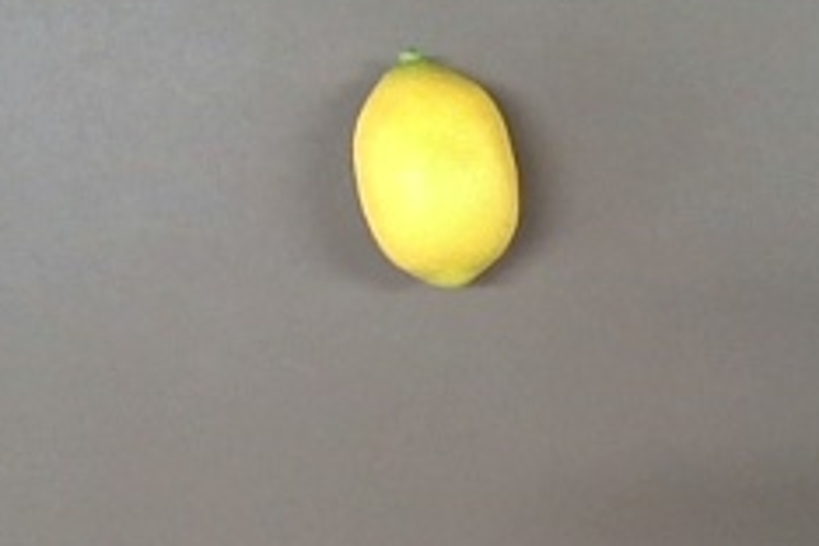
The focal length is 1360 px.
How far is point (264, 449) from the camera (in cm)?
59.3
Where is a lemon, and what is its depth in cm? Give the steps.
Pixel: (439, 176)
Edges: (435, 64), (435, 285)
Span in pixels = 285 - 64 = 221 px
True span ≈ 8.6 cm
Distance = focal length * true span / span in pixels = 1360 * 8.6 / 221 = 52.9 cm
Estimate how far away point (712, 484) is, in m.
0.590
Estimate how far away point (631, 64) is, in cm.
56.0
